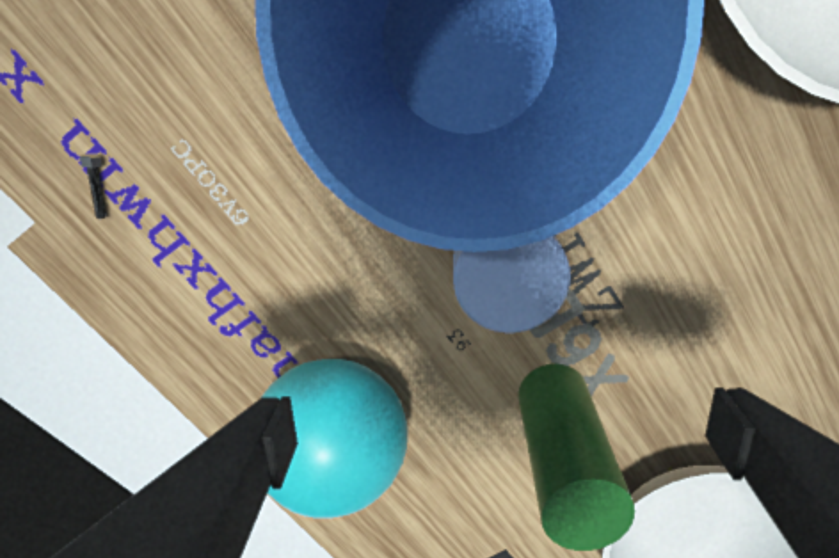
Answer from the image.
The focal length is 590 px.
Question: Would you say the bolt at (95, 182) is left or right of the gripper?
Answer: left

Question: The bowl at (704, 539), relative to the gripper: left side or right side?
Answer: right

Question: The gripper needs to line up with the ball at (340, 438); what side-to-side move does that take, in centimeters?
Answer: 4.9 centimeters left

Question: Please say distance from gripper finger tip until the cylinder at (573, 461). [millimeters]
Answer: 62 millimeters

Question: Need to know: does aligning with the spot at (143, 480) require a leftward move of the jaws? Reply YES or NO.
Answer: YES

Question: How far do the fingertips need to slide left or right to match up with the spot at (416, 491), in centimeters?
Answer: 2.8 centimeters left

